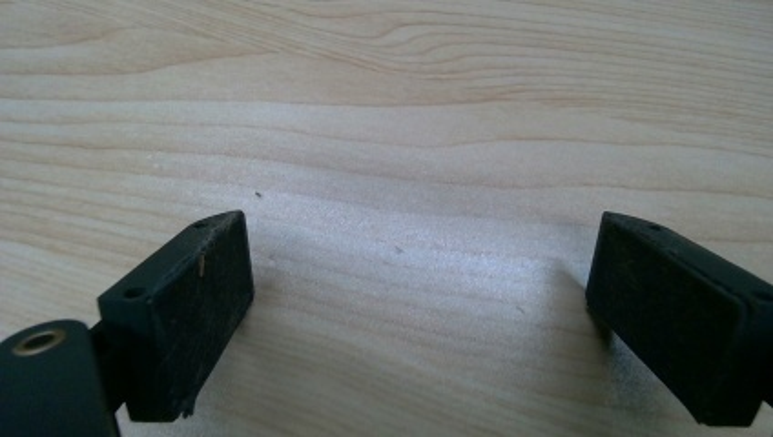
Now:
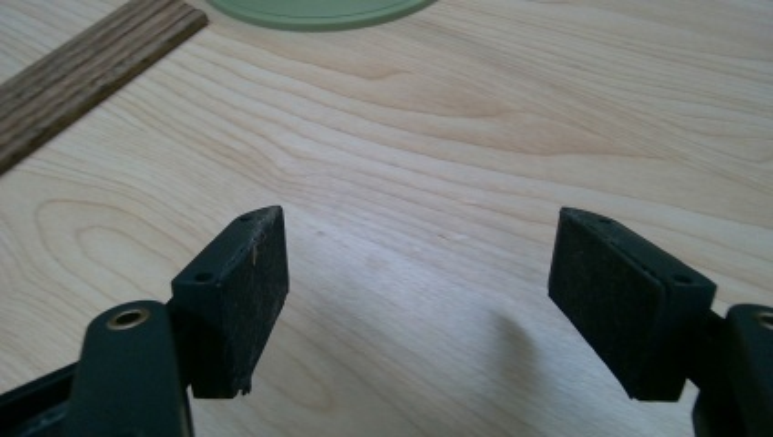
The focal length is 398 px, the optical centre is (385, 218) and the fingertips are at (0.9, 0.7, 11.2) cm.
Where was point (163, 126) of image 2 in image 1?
out of view
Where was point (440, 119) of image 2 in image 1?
[31, 52]
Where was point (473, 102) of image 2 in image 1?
[77, 26]
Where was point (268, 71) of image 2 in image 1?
out of view
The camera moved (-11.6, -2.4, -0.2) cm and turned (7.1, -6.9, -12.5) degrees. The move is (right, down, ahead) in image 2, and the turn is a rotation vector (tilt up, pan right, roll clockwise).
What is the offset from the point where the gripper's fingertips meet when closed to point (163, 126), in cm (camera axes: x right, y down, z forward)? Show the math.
Match in image 1: out of view, so can't triangulate
Depth by eye ≈ 16.1 cm
Right of the camera = (x - centre x) × depth / focal length = (163 - 385) × 16.1 / 398 = -9.0 cm
Down from the camera = (y - centre y) × depth / focal length = (126 - 218) × 16.1 / 398 = -3.7 cm
From the fingertips = (right, down, depth) - fingertips = (-9.0, -3.7, 16.1) - (0.9, 0.7, 11.2) = (-9.9, -4.4, 4.9) cm
Between the fingers? no
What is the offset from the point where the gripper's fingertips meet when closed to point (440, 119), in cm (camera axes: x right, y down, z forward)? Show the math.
Match in image 1: (31, 52)
Lens distortion: small
Corrected for the turn = (31, 52) rotated by (-7.1, 6.9, 12.5) degrees = (155, 61)
Shift in x = 155 - 440 = -285 px
Pixels from centre = 155 - 385 = -230 px
Depth = (focal length × move right - pixels from centre × move ahead) / shift = (398 × (-11.6) - (-230) × (-0.2)) / (-285) = (-4616.8 - 46) / (-285) = -4662.8 / (-285) = 16.4 cm
Right of the camera = (x - centre x) × depth / focal length = (440 - 385) × 16.4 / 398 = 2.3 cm
Down from the camera = (y - centre y) × depth / focal length = (119 - 218) × 16.4 / 398 = -4.1 cm
From the fingertips = (right, down, depth) - fingertips = (2.3, -4.1, 16.4) - (0.9, 0.7, 11.2) = (1.4, -4.8, 5.2) cm
Between the fingers? no
